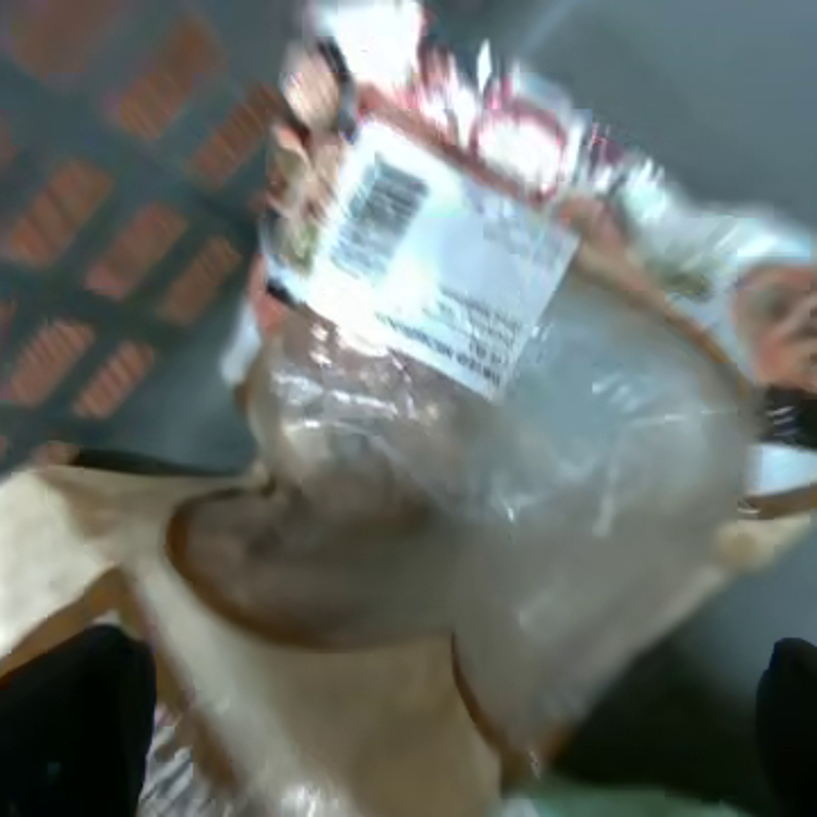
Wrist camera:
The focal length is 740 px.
What's the image-vertical offset of the white barcode label @ (439, 268) from the gripper's line in the wrist camera, in cm? Use a full sentence.
Answer: Measured in the wrist cam image, the white barcode label @ (439, 268)'s vertical distance from the end effector's aim line is 3.4 cm up.
Robot self-check: advance 4.5 cm in gripper direction; still short of the white barcode label @ (439, 268)?
Answer: Yes
